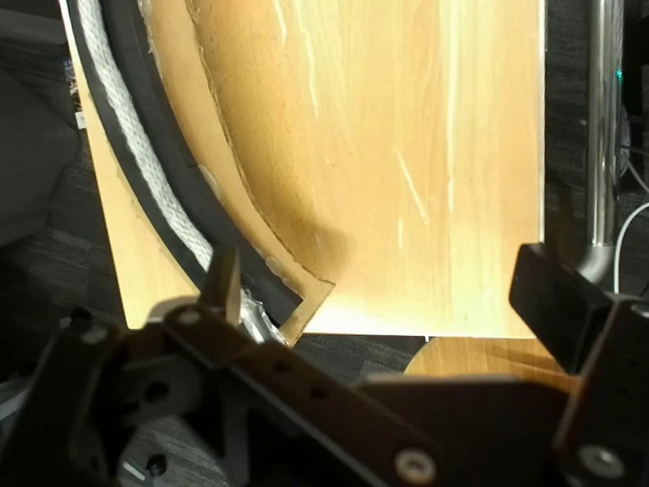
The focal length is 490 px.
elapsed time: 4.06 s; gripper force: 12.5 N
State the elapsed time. 4.06 s
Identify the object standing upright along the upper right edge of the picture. It is a shiny metal pole or leg.
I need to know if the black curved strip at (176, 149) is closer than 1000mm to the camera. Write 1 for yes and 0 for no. 1
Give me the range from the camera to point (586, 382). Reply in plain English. I'd estimate 90mm.
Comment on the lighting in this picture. Bright in the centre, dark around the edges.
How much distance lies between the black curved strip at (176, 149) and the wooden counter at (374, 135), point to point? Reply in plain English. 181mm
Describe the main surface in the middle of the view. It is a light wooden tabletop with some pale scratches or streaks on it.
